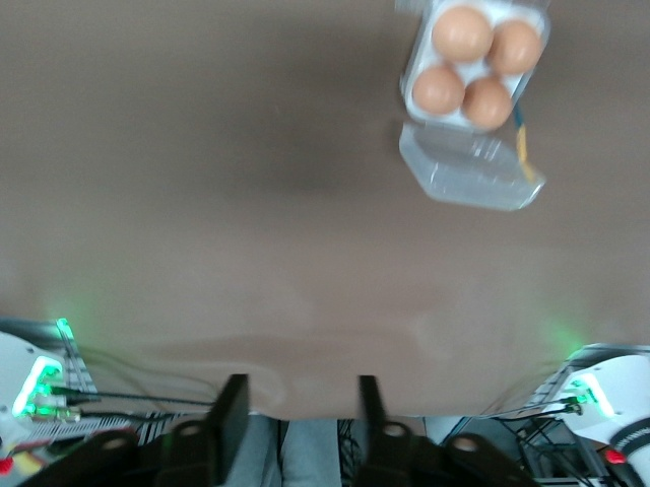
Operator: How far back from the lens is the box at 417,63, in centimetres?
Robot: Depth: 33.4 centimetres.
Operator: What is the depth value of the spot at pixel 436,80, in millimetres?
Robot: The depth is 324 millimetres.
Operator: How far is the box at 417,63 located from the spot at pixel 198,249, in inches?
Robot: Best guess: 12.3 inches.
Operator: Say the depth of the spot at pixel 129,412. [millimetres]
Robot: I'd estimate 704 millimetres.
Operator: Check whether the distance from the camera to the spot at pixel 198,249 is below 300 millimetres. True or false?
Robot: False.
